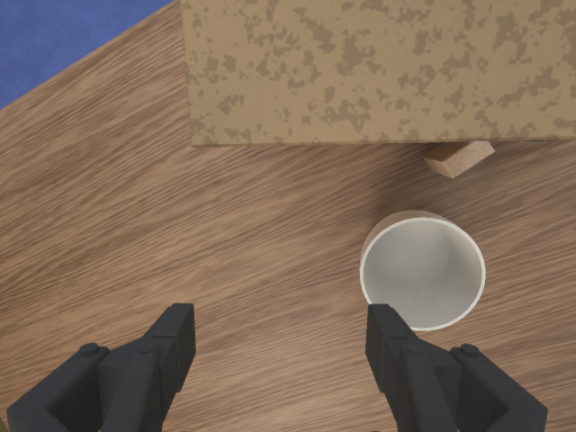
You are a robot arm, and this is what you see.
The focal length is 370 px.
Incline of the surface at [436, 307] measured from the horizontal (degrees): 85
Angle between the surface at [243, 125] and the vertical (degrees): 90
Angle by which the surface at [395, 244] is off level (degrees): 0
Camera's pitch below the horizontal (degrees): 75
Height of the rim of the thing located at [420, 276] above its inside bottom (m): 0.049
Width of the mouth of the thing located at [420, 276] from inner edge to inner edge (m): 0.068
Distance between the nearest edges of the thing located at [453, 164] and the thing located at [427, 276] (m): 0.024
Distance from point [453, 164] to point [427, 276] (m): 0.102
